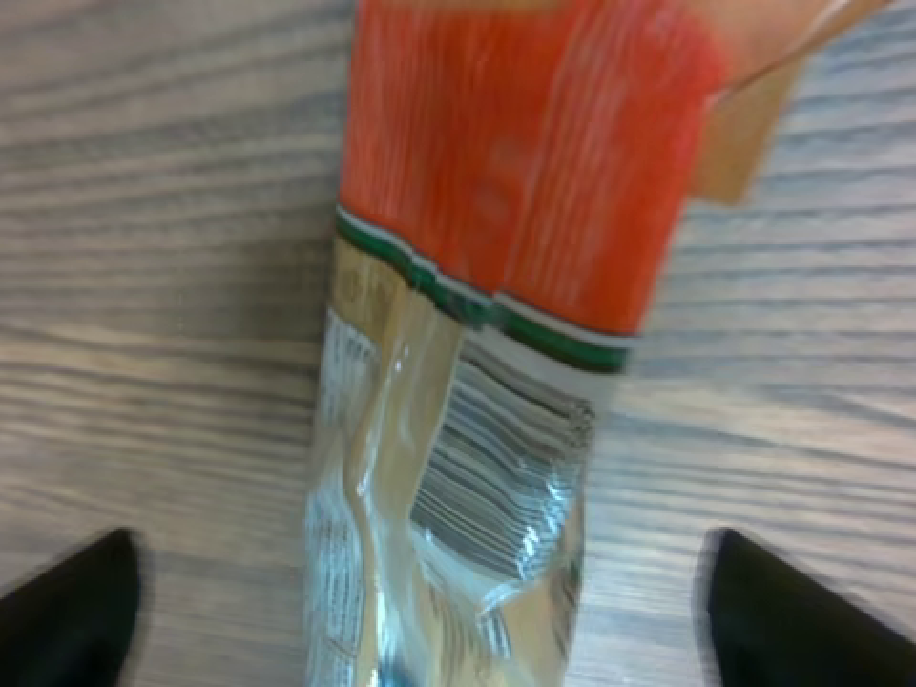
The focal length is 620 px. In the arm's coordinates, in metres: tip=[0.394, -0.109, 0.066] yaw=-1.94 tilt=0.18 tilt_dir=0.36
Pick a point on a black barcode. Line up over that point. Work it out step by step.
Black barcode: at (508, 457)
Spot straight below the gripper: (435, 442)
Error right in the picture ≈ 0.016 m
Error up in the picture ≈ -0.001 m
Picture right, in the arm's axes = (cos(yaw), sin(yaw)) = (cos(-1.94), sin(-1.94)) = (-0.361, -0.933)
Picture up, in the arm's axes = (-sin(yaw), cos(yaw)) = (0.933, -0.361)
Move = error right * picture right + error up * picture up = 0.016 * (-0.361, -0.933) + (-0.001) * (0.933, -0.361) = (-0.007, -0.015) m
New position = tip + move = (0.394, -0.109) + (-0.007, -0.015) = (0.387, -0.124) m
Length of the move = sqrt((-0.007)^2 + (-0.015)^2) = 0.017 m
Lined up already (within 0.02 m)? 0.017 < 0.02, so yes
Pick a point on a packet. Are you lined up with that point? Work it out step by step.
Packet: at (491, 105)
Spot straight below the gripper: (435, 442)
Error right in the picture ≈ 0.009 m
Error up in the picture ≈ 0.069 m
Picture right, in the arm's axes = (cos(yaw), sin(yaw)) = (cos(-1.94), sin(-1.94)) = (-0.361, -0.933)
Picture up, in the arm's axes = (-sin(yaw), cos(yaw)) = (0.933, -0.361)
Move = error right * picture right + error up * picture up = 0.009 * (-0.361, -0.933) + 0.069 * (0.933, -0.361) = (0.061, -0.033) m
New position = tip + move = (0.394, -0.109) + (0.061, -0.033) = (0.455, -0.142) m
Length of the move = sqrt(0.061^2 + (-0.033)^2) = 0.069 m
Lined up (within 0.02 m)? 0.069 >= 0.02, so no
